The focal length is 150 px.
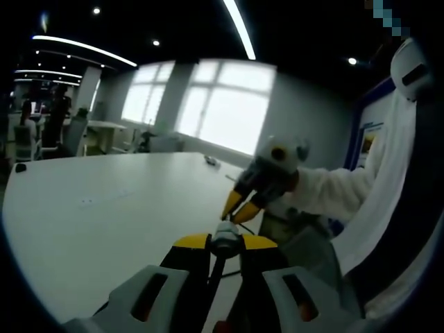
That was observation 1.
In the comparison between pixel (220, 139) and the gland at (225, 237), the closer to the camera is the gland at (225, 237).
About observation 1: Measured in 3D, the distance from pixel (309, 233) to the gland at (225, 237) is 0.28 m.
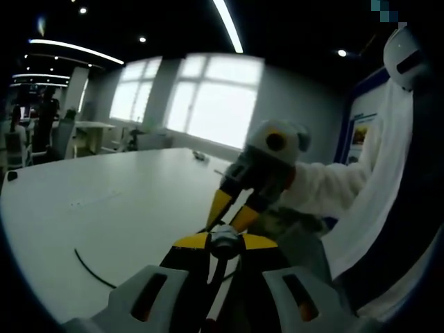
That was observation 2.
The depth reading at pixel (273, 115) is 2.11 m.
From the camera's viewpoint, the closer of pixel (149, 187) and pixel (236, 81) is pixel (149, 187).
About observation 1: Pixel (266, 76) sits 2.12 m from the camera.
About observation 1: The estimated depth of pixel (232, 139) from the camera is 2.50 m.
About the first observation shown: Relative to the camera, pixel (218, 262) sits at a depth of 0.09 m.
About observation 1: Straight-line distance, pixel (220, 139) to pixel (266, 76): 1.41 m.
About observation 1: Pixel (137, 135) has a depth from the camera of 2.74 m.
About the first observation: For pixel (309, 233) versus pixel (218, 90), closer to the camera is pixel (309, 233).
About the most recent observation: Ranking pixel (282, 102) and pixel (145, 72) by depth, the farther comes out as pixel (145, 72).
